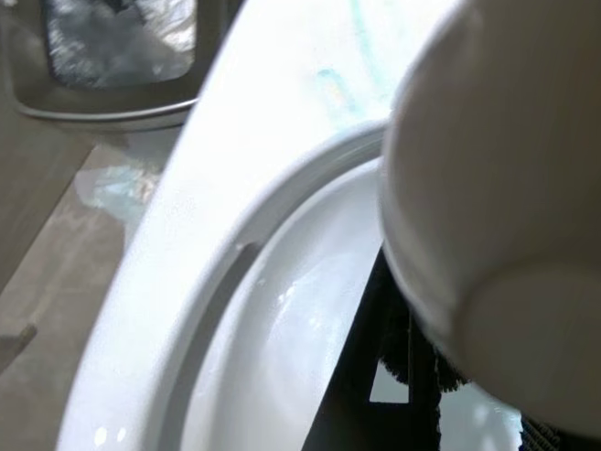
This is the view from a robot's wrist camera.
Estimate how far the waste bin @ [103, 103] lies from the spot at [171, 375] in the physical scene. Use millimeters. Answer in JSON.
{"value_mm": 236}
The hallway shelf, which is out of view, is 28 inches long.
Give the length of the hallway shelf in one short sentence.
The hallway shelf is 28 inches long.
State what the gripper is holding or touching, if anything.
It isn't clear, but the black gripper at the bottom edge seems to be touching or holding the pale, rounded object on the right.
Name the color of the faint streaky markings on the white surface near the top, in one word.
Blue
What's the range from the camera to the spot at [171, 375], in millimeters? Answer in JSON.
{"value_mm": 335}
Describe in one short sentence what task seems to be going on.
The gripper seems to be handling a pale, rounded object over a white basin, perhaps a sink.
